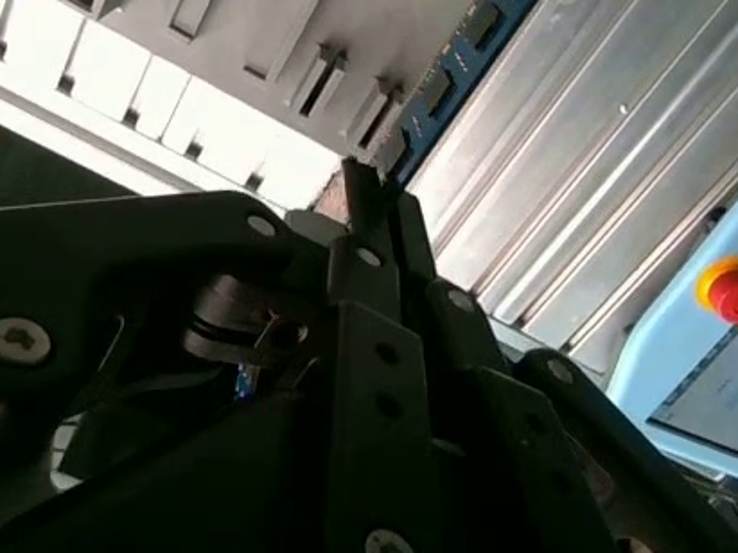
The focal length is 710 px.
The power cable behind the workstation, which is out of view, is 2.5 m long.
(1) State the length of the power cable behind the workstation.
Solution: The power cable is 2.5 m long.
(2) Give me the range from the camera to the ram @ (485, 20). A rough figure will do.
Solution: 16 centimetres
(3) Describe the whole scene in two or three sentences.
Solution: A black robot gripper reaches in from the bottom of the picture, with its fingertips near a blue circuit board carrying black chips. The board lies beside a grey plate with raised slots, next to a ridged silver metal surface. At the right edge is part of a light blue device with a screen and a red button on a yellow base.
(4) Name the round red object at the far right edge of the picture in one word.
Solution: Button
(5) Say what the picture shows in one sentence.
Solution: The picture shows a black gripper over a work area with a grey slotted plate, a blue circuit board and a grooved metal surface.
